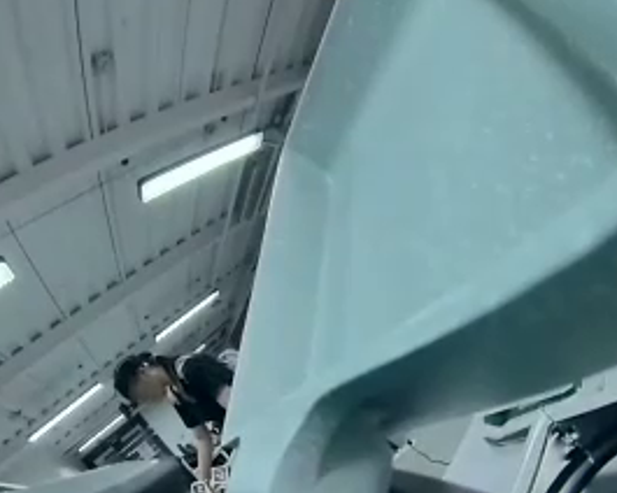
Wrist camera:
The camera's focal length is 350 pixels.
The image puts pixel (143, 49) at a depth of 1.95 m.
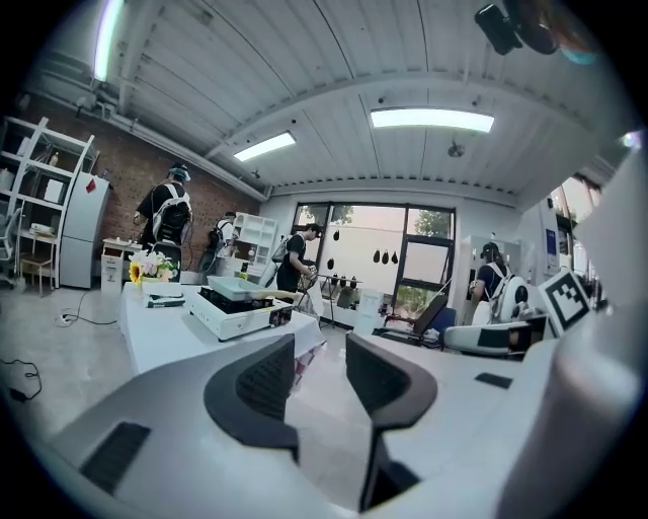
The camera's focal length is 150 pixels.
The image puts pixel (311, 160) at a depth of 2.61 m.
